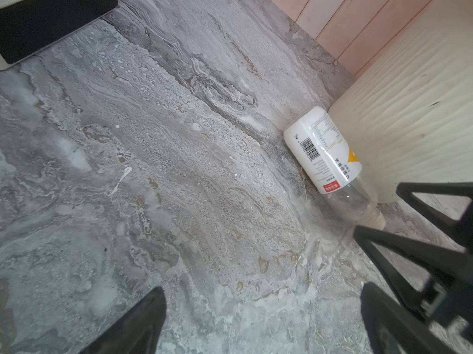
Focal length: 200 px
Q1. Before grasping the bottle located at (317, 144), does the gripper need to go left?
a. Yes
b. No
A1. b

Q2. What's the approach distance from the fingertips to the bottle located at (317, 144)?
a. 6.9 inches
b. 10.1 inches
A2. a

